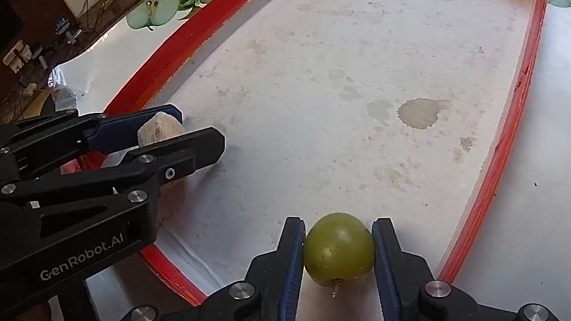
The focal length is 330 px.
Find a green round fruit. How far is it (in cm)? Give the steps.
Pixel: (339, 248)
Edges: (320, 217), (355, 284)
Apparent span = √((355 - 320)² + (284 - 217)²) = 76 px
Real span ≈ 2.7 cm
Depth = focal length × real span / apparent span = 330 × 2.7 / 76 = 11.7 cm
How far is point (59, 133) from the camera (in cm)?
12.3
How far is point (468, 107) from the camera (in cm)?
16.4
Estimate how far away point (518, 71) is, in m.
0.170
